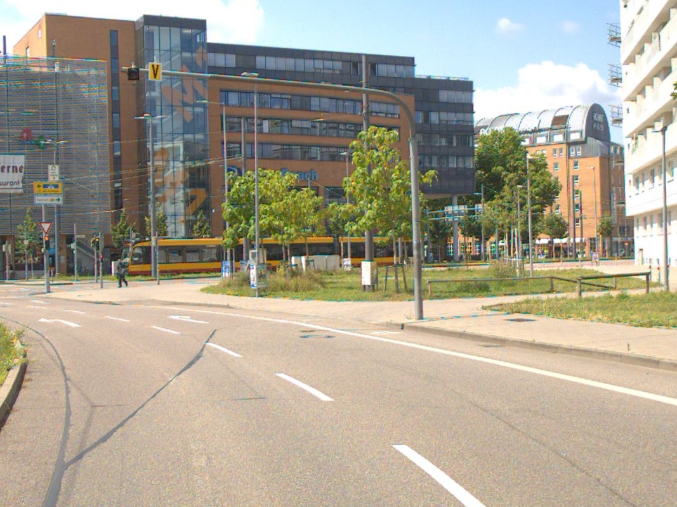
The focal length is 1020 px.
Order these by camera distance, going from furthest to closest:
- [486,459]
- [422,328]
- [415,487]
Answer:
1. [422,328]
2. [486,459]
3. [415,487]

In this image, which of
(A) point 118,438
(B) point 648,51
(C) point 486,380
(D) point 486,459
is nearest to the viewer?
(D) point 486,459

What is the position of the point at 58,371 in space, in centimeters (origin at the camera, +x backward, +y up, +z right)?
(-1532, -169, -423)

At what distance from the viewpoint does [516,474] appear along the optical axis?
7.51 metres

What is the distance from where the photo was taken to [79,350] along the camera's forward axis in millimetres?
19083

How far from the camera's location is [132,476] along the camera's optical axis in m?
7.49

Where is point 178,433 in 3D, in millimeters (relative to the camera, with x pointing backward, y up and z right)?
(-9486, -1598, -1489)

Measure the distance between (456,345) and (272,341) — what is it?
3.80 metres

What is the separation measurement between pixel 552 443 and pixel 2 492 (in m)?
4.51

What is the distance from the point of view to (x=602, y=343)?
1766cm

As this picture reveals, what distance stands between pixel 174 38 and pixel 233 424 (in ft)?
48.3

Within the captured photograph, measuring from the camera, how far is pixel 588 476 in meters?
7.39

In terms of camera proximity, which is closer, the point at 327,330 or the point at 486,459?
the point at 486,459

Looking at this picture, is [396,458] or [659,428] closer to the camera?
[396,458]

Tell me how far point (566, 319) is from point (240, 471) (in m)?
16.3

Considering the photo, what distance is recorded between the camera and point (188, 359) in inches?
673

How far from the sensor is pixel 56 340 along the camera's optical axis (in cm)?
2180

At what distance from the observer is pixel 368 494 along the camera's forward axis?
22.8ft

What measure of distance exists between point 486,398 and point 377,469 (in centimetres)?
433

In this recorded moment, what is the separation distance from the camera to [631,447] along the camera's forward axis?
28.0 ft

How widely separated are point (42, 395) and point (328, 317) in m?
17.6

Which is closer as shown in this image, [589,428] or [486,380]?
[589,428]

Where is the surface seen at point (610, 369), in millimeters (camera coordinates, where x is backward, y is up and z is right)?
(-14800, -1588, 3884)
